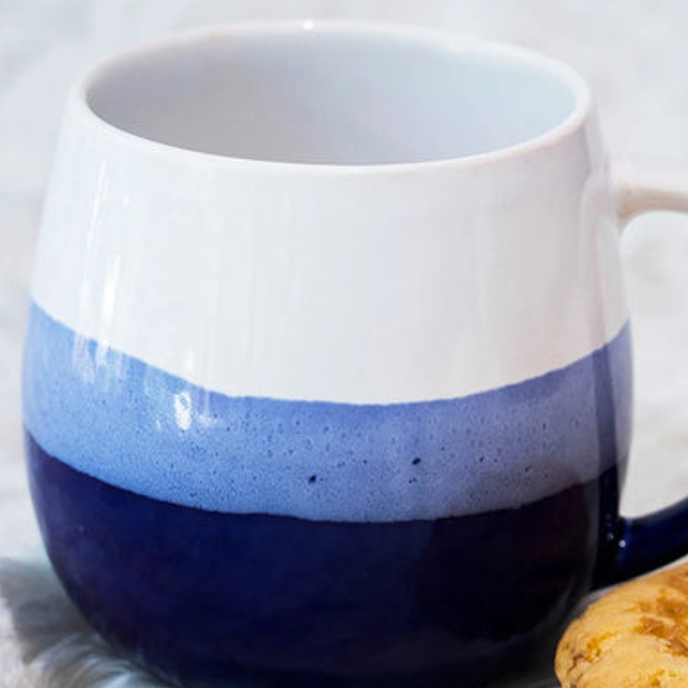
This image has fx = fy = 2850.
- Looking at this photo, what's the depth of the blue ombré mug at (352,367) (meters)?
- 0.423m.
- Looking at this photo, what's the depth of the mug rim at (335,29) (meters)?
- 0.495m.
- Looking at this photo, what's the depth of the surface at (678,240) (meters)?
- 0.656m.
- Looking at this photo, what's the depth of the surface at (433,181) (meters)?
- 0.421m.
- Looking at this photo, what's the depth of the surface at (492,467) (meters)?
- 0.432m.
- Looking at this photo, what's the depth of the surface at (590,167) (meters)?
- 0.446m.
